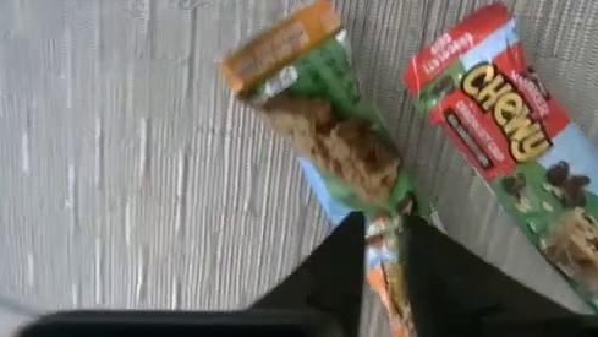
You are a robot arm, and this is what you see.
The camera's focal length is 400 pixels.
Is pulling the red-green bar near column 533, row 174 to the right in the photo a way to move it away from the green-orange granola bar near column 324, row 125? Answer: Yes.
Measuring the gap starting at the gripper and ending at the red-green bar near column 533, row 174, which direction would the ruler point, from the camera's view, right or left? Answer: Right.
